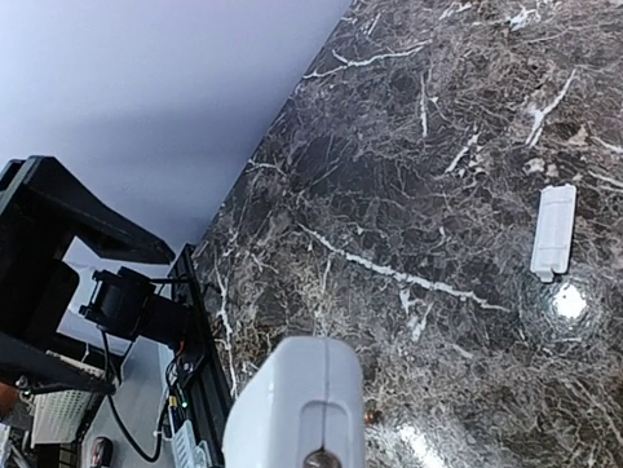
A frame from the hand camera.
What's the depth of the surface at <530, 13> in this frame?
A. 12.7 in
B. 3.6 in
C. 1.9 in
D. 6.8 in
A
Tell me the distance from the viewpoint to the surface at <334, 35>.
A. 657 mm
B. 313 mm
A
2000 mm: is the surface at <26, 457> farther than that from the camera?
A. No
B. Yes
B
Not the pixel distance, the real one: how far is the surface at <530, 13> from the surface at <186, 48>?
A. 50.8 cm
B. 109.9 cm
A
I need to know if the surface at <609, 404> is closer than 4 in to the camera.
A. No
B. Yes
A
